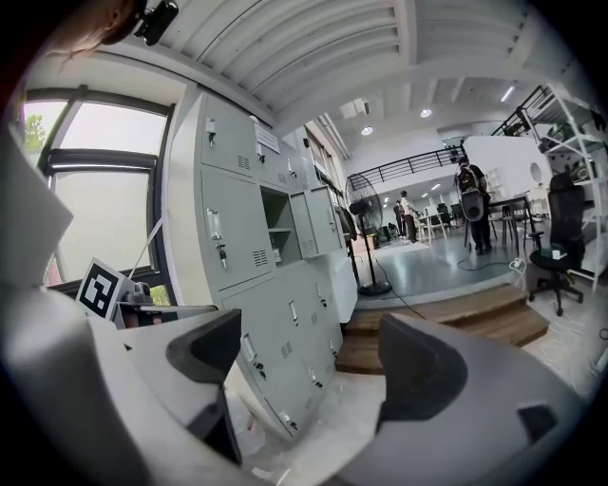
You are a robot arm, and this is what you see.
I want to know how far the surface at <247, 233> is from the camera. Approx. 54.7 centimetres
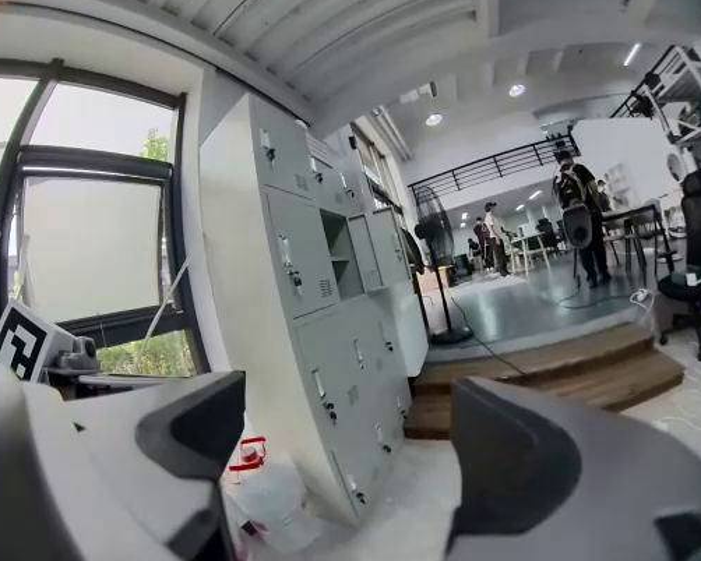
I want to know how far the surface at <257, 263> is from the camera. Approx. 62.4 centimetres
